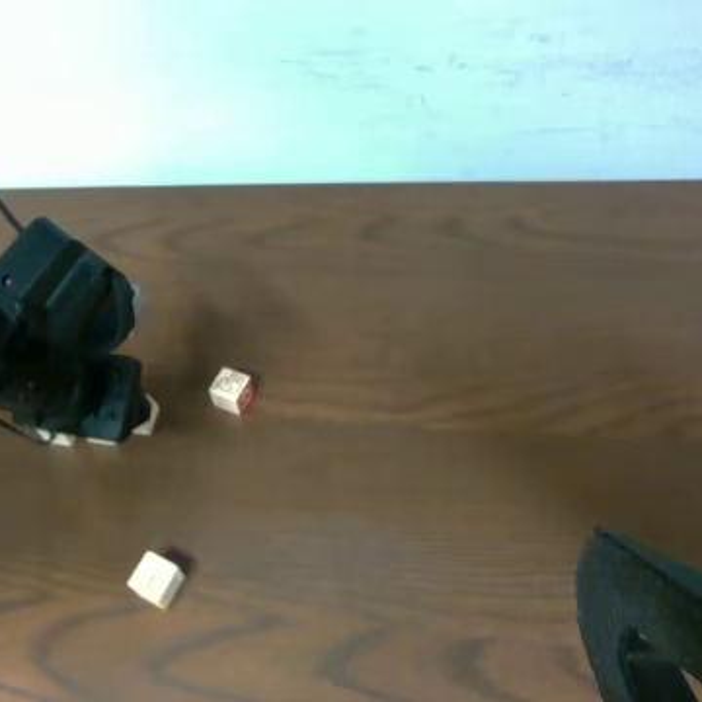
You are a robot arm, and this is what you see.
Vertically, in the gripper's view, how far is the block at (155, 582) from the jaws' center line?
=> Down: 30.6 centimeters
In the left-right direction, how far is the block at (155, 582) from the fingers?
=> Left: 8.5 centimeters
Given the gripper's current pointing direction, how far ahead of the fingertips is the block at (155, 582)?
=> 30.7 centimeters
